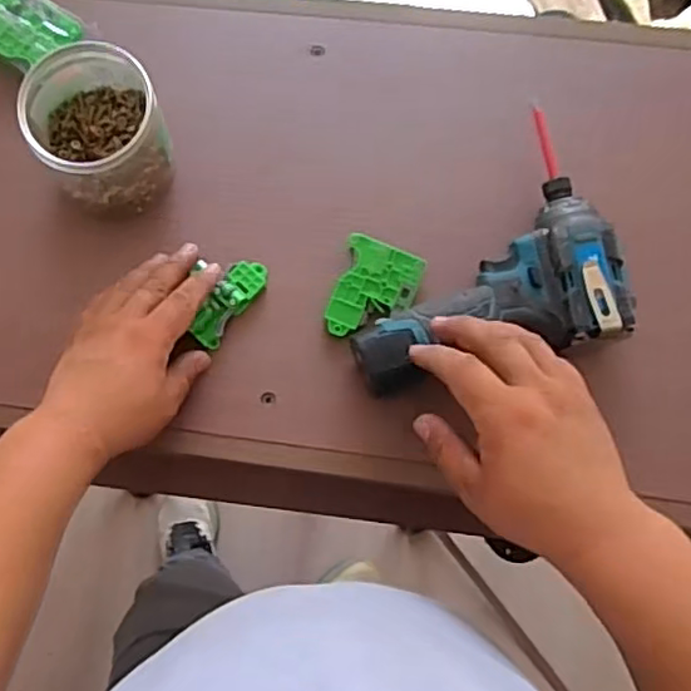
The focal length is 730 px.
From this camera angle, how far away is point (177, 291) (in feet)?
1.756

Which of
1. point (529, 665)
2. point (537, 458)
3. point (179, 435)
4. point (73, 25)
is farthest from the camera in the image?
point (529, 665)

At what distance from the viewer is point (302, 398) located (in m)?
0.570

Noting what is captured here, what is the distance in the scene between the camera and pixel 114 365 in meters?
0.490

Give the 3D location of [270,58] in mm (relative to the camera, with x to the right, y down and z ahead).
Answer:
(-68, -250, 652)

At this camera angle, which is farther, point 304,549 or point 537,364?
point 304,549

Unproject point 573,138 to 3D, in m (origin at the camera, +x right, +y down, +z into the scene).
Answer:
(0.211, -0.194, 0.739)

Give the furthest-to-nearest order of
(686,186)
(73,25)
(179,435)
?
(686,186) > (73,25) > (179,435)

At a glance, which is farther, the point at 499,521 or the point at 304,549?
the point at 304,549

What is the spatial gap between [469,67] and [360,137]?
0.101 metres

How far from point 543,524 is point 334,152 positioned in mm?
352

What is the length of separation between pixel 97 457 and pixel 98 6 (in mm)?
413

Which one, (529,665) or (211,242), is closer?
(211,242)

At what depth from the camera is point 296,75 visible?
0.647m

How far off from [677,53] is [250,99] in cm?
37.3

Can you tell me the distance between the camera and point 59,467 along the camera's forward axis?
447 mm

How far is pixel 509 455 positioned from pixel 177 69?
43.7cm

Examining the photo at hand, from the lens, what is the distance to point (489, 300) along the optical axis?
547 millimetres

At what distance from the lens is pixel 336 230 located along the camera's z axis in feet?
1.996

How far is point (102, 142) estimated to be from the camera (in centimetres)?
57.5

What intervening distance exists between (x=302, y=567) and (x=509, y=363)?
41.45 inches

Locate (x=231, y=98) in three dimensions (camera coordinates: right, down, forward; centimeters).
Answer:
(-10.1, -21.4, 64.3)

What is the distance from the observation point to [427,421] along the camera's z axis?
0.482 metres
